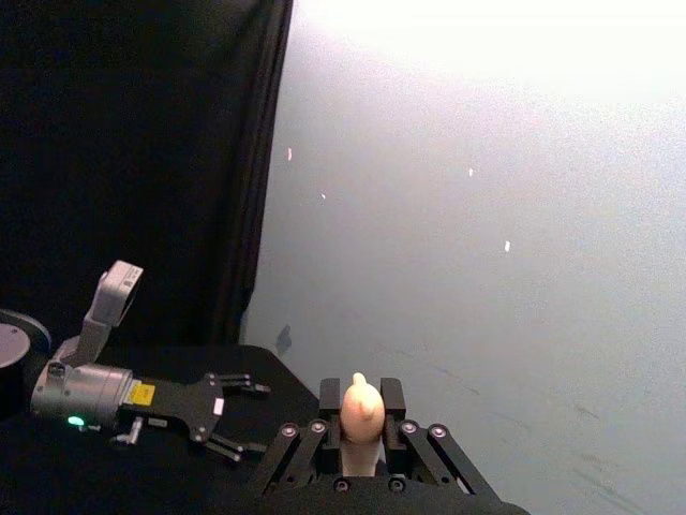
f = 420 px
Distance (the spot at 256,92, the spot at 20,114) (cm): 48.2
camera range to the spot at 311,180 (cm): 88.7
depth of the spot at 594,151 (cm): 42.4
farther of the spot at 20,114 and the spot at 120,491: spot at 20,114
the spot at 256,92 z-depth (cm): 102.6
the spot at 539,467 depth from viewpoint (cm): 44.3
